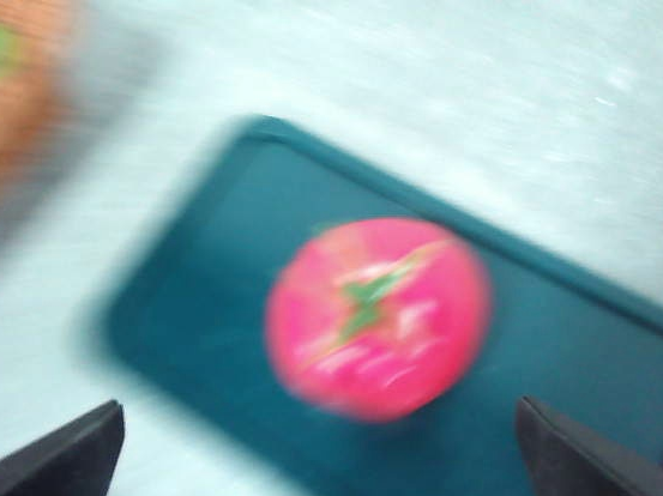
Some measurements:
### Within the frame, could more equal-width items be lined up side by side to the left of the tray at pixel (432, 482) than to its right?
A) no
B) yes
B

### If I add a logo on one half, which half makes it overlap the part of the tray at pixel (432, 482), left or right?
A) left
B) right
B

